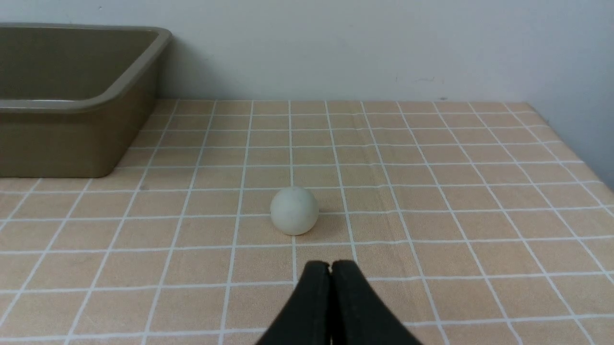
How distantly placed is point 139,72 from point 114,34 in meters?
0.141

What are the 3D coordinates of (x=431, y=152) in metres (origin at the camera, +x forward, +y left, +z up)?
(0.475, -0.126, 0.031)

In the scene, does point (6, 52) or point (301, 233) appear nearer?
point (301, 233)

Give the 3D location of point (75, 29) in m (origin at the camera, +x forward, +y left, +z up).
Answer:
(0.498, 0.274, 0.172)

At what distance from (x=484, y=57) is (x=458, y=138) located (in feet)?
0.429

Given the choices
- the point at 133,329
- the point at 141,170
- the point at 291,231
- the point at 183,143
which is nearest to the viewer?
the point at 133,329

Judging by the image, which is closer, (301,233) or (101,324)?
(101,324)

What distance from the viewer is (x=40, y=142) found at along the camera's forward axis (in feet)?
1.234

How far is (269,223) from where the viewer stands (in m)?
0.368

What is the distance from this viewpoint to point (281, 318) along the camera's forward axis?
0.085 metres

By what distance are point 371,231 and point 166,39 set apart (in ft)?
1.024

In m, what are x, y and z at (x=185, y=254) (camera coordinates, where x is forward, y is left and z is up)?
(0.336, 0.100, -0.057)

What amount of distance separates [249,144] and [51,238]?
0.209 meters

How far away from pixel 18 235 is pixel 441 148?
1.334ft

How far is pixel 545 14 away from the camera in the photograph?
524mm

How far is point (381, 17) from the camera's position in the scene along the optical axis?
52.0cm

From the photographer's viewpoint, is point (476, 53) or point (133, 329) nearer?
point (133, 329)

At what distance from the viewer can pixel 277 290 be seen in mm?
306

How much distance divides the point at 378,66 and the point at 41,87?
0.419 metres

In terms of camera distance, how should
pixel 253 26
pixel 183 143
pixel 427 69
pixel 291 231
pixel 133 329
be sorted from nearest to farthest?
pixel 133 329 → pixel 291 231 → pixel 183 143 → pixel 253 26 → pixel 427 69

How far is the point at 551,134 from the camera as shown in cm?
51.2

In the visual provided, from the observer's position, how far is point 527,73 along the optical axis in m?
0.567

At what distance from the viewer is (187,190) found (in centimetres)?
40.6
